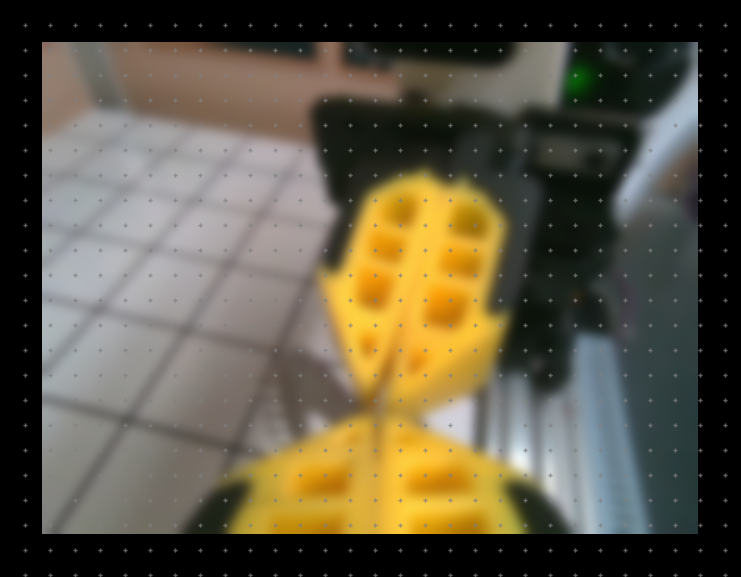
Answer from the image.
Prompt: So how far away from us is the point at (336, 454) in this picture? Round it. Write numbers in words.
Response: Three inches.

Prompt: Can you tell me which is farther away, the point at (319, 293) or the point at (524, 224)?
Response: The point at (319, 293).

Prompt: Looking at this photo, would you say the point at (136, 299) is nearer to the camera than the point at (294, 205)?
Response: Yes.

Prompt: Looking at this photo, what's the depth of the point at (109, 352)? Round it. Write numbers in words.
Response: Fifteen inches.

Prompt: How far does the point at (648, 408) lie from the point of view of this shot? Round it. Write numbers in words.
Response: Fifteen inches.

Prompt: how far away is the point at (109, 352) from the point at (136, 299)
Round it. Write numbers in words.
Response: Three inches.

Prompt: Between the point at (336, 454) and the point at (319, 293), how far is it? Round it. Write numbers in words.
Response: Fifteen inches.

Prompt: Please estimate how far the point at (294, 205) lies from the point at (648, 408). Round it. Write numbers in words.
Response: Nineteen inches.

